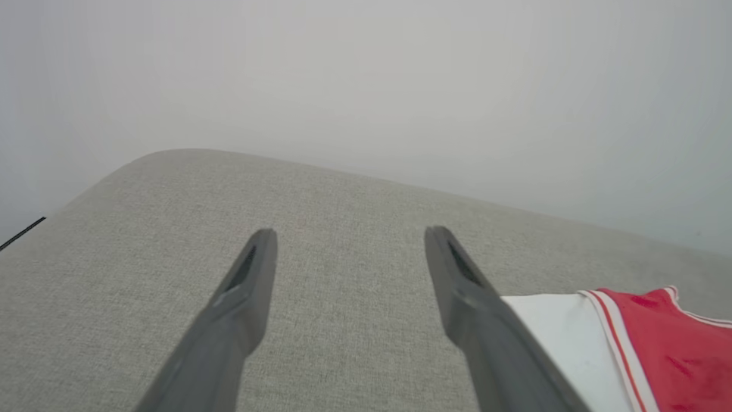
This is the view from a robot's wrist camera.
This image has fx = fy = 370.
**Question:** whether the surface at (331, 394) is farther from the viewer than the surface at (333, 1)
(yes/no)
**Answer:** No.

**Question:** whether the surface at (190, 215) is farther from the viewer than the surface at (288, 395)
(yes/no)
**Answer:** Yes.

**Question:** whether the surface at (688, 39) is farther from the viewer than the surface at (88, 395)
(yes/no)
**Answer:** Yes.

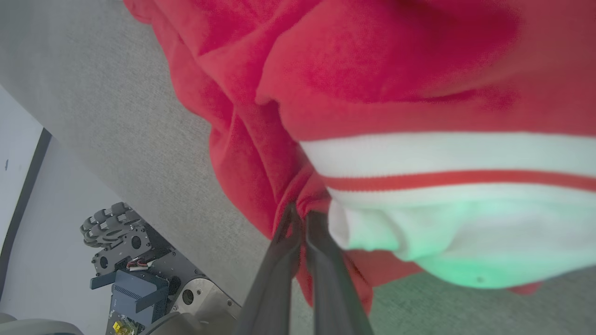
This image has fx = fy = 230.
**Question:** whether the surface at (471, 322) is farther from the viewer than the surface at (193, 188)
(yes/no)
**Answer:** No.

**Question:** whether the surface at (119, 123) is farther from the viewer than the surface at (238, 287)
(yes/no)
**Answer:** Yes.

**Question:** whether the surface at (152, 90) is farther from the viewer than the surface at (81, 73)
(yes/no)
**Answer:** No.

